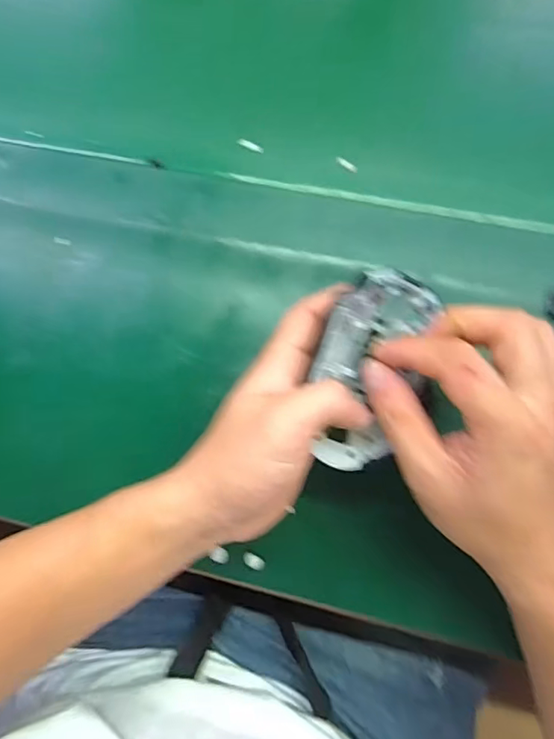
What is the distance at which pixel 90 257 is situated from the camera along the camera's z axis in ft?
1.370

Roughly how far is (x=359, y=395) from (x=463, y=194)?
0.514 m

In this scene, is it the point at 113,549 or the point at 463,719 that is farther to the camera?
the point at 463,719

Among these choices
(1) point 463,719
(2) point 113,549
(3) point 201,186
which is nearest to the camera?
(2) point 113,549

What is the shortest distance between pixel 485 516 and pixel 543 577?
43mm

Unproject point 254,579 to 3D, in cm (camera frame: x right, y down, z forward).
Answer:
(-2.1, 14.7, 39.7)

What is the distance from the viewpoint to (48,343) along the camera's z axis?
1.384 feet

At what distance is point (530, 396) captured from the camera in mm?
278

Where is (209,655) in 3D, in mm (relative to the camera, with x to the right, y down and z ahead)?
(-57, 215, 428)

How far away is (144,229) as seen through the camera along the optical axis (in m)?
0.414

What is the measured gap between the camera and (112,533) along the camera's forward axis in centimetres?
29.7

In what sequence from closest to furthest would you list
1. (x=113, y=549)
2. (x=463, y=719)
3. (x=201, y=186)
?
(x=113, y=549), (x=201, y=186), (x=463, y=719)

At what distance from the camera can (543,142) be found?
615 millimetres

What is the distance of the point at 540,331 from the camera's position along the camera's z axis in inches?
11.39

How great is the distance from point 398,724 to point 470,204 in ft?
1.917

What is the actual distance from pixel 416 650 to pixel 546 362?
1.025 ft

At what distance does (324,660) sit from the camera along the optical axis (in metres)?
0.480

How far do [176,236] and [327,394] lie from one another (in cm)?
20.5

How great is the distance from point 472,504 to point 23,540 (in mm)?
251

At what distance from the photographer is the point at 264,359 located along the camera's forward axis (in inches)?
12.14

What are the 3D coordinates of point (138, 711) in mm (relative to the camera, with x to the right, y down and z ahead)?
(-97, 226, 372)
